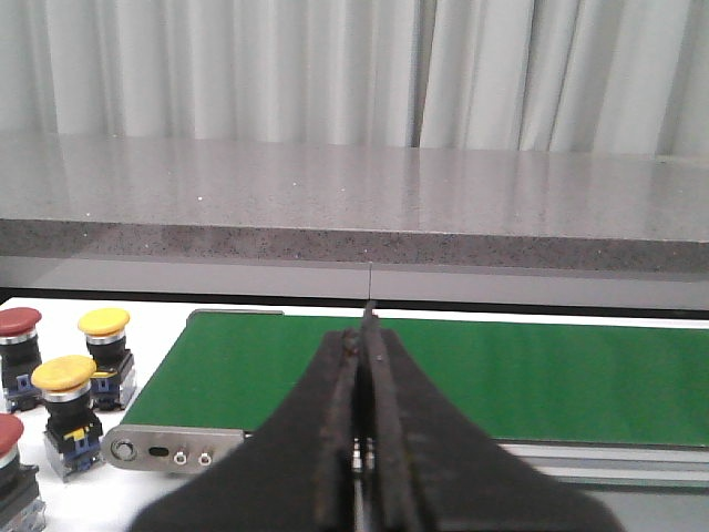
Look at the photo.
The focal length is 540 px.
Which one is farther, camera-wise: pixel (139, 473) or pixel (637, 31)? pixel (637, 31)
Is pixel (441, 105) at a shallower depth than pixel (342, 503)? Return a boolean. False
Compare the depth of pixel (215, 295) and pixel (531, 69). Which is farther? pixel (531, 69)
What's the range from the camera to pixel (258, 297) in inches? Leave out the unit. 25.5
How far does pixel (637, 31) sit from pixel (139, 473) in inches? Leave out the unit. 42.7
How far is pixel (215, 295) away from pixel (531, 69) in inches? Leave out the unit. 29.8
